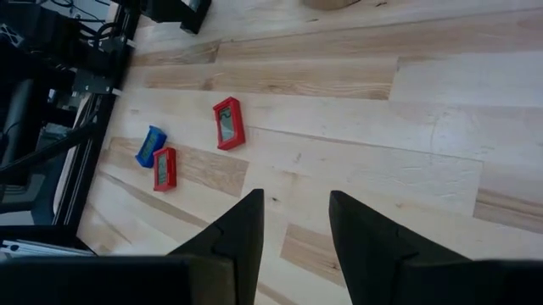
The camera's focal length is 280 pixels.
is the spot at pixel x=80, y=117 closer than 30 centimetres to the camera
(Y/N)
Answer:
N
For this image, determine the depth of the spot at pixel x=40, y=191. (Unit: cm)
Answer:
161.4
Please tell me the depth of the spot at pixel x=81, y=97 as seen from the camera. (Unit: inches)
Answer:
26.2
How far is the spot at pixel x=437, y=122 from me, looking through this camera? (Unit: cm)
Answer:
23.3
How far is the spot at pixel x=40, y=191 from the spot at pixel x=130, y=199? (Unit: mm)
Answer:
1604
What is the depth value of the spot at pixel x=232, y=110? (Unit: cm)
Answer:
35.7
